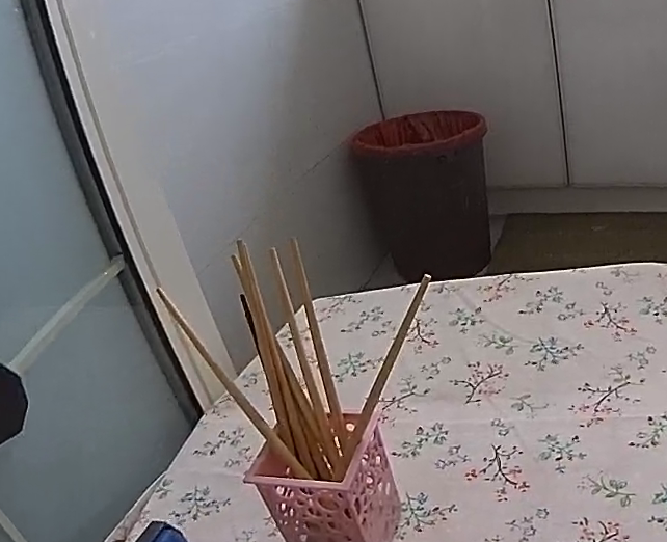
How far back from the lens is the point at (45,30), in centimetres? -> Around 50.4 centimetres
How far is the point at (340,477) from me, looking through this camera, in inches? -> Around 17.1 inches
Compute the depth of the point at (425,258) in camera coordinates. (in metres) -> Around 1.269 metres
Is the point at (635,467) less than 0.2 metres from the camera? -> No
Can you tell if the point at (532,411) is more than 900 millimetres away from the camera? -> No
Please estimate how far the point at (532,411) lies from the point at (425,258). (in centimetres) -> Around 75.0 centimetres
